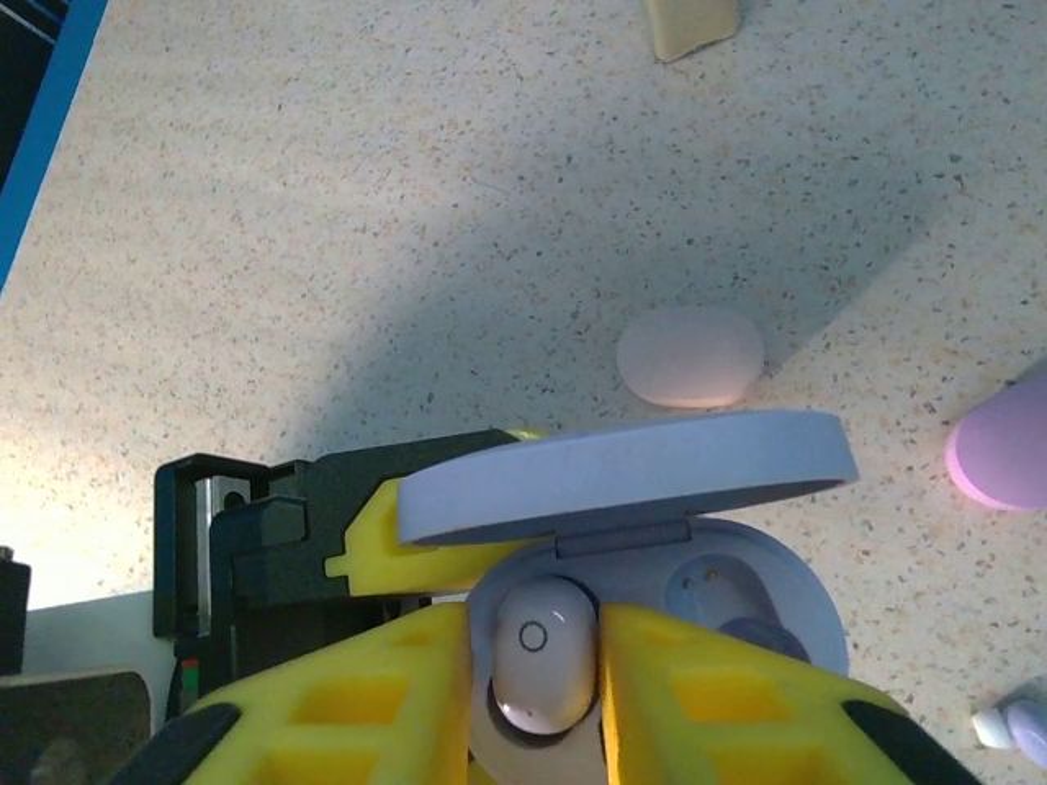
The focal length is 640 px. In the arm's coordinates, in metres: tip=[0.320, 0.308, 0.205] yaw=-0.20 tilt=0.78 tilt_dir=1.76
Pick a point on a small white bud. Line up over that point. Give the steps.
Small white bud: pixel (1018, 720)
Spot straight below the gripper: (535, 636)
Error right in the image ~ 0.105 m
Error up in the image ~ -0.044 m
Image right, in the arm's axes = (cos(yaw), sin(yaw)) = (cos(-0.20), sin(-0.20)) = (0.980, -0.199)
Image up, in the arm's axes = (-sin(yaw), cos(yaw)) = (0.199, 0.980)
Move = error right * image right + error up * image up = 0.105 * (0.980, -0.199) + (-0.044) * (0.199, 0.980) = (0.094, -0.064) m
Goal = tip + move = (0.320, 0.308) + (0.094, -0.064) = (0.414, 0.244) m
Distance to move = sqrt(0.094**2 + (-0.064)**2) = 0.114 m
Lined up to begin with (within 0.02 m)? 0.114 >= 0.02, so no
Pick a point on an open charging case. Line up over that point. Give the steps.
Open charging case: pixel (769, 573)
Spot straight below the gripper: (535, 636)
Error right in the image ~ 0.033 m
Error up in the image ~ 0.009 m
Image right, in the arm's axes = (cos(yaw), sin(yaw)) = (cos(-0.20), sin(-0.20)) = (0.980, -0.199)
Image up, in the arm's axes = (-sin(yaw), cos(yaw)) = (0.199, 0.980)
Move = error right * image right + error up * image up = 0.033 * (0.980, -0.199) + 0.009 * (0.199, 0.980) = (0.034, 0.002) m
Goal = tip + move = (0.320, 0.308) + (0.034, 0.002) = (0.354, 0.310) m
Distance to move = sqrt(0.034**2 + 0.002**2) = 0.034 m
Lined up to begin with (within 0.02 m)? 0.034 >= 0.02, so no
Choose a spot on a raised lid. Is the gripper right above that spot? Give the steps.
Raised lid: pixel (630, 475)
Spot straight below the gripper: (535, 636)
Error right in the image ~ 0.021 m
Error up in the image ~ 0.019 m
Image right, in the arm's axes = (cos(yaw), sin(yaw)) = (cos(-0.20), sin(-0.20)) = (0.980, -0.199)
Image up, in the arm's axes = (-sin(yaw), cos(yaw)) = (0.199, 0.980)
Move = error right * image right + error up * image up = 0.021 * (0.980, -0.199) + 0.019 * (0.199, 0.980) = (0.024, 0.014) m
Goal = tip + move = (0.320, 0.308) + (0.024, 0.014) = (0.344, 0.322) m
Distance to move = sqrt(0.024**2 + 0.014**2) = 0.028 m
Lined up (within 0.02 m)? 0.028 >= 0.02, so no
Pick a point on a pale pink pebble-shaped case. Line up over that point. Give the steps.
Pale pink pebble-shaped case: pixel (691, 357)
Spot straight below the gripper: (535, 636)
Error right in the image ~ 0.008 m
Error up in the image ~ 0.090 m
Image right, in the arm's axes = (cos(yaw), sin(yaw)) = (cos(-0.20), sin(-0.20)) = (0.980, -0.199)
Image up, in the arm's axes = (-sin(yaw), cos(yaw)) = (0.199, 0.980)
Move = error right * image right + error up * image up = 0.008 * (0.980, -0.199) + 0.090 * (0.199, 0.980) = (0.026, 0.087) m
Goal = tip + move = (0.320, 0.308) + (0.026, 0.087) = (0.346, 0.395) m
Distance to move = sqrt(0.026**2 + 0.087**2) = 0.091 m
Lined up to begin with (within 0.02 m)? 0.091 >= 0.02, so no
